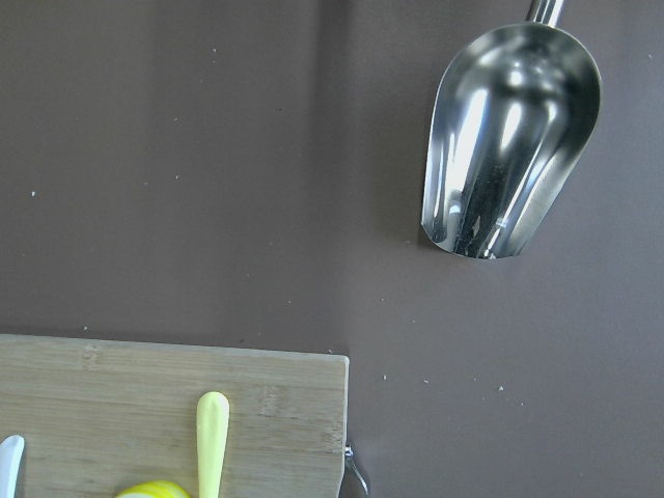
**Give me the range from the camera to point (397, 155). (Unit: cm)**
33.6 centimeters

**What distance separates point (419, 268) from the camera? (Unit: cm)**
33.6 centimeters

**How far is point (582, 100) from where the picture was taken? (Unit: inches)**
11.2 inches

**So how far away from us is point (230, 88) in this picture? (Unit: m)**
0.347 meters

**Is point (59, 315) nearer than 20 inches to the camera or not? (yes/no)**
yes

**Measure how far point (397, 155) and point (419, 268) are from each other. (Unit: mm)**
81 millimeters

